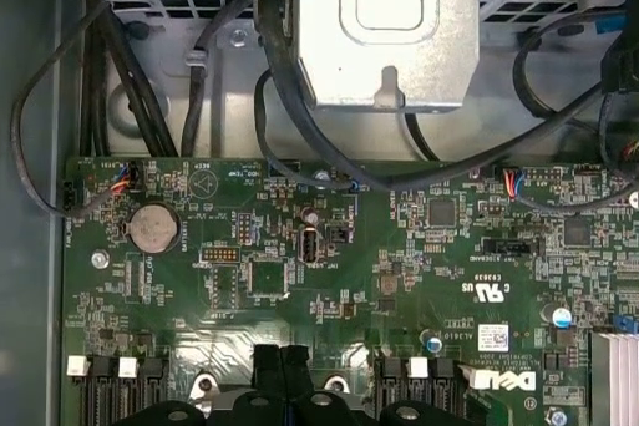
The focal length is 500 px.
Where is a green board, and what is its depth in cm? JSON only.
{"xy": [359, 278], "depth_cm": 21.0}
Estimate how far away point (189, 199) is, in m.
0.213
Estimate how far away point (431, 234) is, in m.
0.210
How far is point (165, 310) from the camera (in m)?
0.211
